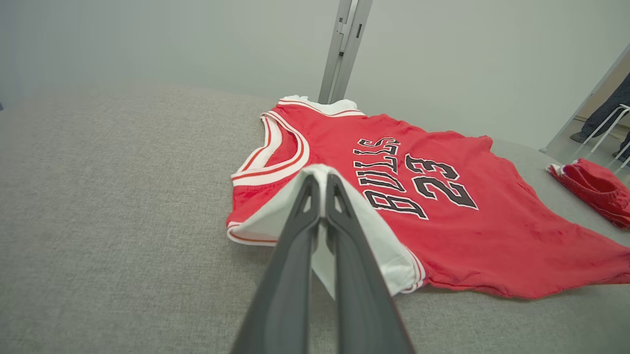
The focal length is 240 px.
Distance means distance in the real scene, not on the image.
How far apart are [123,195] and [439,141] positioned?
17.35 inches

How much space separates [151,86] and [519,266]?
1.821 ft

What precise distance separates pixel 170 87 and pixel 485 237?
1.641 ft

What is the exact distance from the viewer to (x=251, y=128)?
0.332m

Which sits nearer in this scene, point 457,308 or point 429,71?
point 457,308

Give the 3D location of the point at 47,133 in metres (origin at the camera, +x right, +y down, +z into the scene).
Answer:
(-0.296, -0.040, 0.251)

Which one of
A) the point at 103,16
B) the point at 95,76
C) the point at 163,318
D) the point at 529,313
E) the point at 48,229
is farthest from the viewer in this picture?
the point at 95,76

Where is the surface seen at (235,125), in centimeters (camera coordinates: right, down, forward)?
(-10.9, -6.1, 33.0)

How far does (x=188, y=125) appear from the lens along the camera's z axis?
307mm

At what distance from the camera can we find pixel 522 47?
73.5 centimetres

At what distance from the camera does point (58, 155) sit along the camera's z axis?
0.747 feet

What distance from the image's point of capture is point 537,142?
0.991 metres

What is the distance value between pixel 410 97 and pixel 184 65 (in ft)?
2.321

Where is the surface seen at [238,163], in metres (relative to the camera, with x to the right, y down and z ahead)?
(-0.084, -0.007, 0.267)

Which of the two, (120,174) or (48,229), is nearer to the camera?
(48,229)

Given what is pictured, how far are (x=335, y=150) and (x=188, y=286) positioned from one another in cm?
22.6

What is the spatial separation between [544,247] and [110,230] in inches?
16.96

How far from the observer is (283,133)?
32.5cm

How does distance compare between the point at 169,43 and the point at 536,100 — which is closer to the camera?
the point at 169,43

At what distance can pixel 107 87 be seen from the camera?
36.0 centimetres

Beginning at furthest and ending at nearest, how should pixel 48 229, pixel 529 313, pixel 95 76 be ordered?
1. pixel 95 76
2. pixel 529 313
3. pixel 48 229

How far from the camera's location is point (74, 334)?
5.23 inches

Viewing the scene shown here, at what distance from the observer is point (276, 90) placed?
75.1cm
